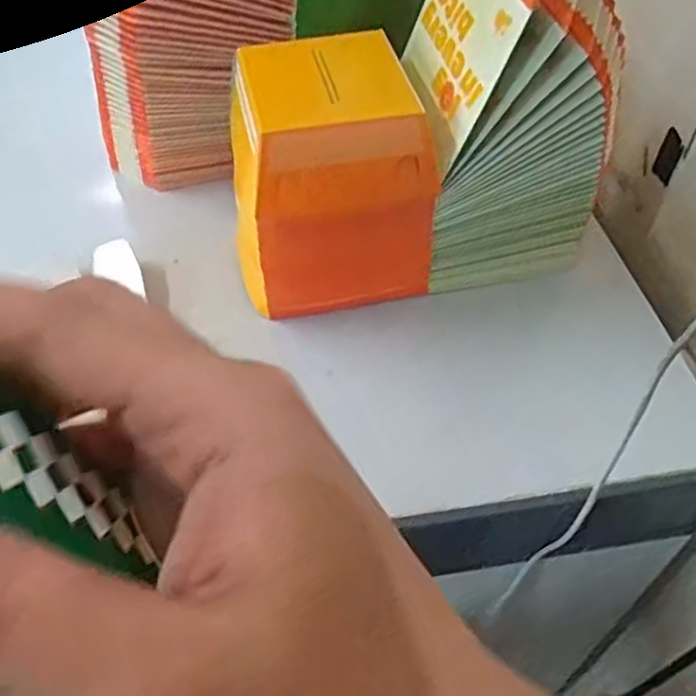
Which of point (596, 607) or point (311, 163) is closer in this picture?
point (311, 163)

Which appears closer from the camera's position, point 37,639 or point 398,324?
point 37,639

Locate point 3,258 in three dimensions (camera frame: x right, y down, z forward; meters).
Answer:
(-0.378, -0.098, 0.778)

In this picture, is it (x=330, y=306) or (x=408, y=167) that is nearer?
(x=408, y=167)

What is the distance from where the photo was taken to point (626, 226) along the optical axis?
0.58 m

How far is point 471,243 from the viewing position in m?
0.45

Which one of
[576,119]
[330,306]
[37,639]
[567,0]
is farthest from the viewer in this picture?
[330,306]

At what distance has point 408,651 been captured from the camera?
122 mm

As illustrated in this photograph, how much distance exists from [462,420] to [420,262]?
0.11 meters

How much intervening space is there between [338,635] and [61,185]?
2.587 feet

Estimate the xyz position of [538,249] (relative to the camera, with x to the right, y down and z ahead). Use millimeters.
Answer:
(124, -64, 461)

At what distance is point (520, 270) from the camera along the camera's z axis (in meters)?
0.47

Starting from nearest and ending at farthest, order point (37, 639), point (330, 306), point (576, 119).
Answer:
point (37, 639), point (576, 119), point (330, 306)

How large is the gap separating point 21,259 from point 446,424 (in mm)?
557

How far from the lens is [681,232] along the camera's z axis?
0.52 meters

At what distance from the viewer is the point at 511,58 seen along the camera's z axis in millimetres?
357

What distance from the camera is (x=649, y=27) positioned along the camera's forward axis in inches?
20.03

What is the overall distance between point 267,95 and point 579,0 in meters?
0.17

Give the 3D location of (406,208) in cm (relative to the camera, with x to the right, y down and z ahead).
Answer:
(3.4, -8.2, 41.6)

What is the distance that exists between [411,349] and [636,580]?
0.722 feet

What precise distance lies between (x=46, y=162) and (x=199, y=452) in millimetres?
762

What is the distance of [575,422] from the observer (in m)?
0.45

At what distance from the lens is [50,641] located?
0.11 metres
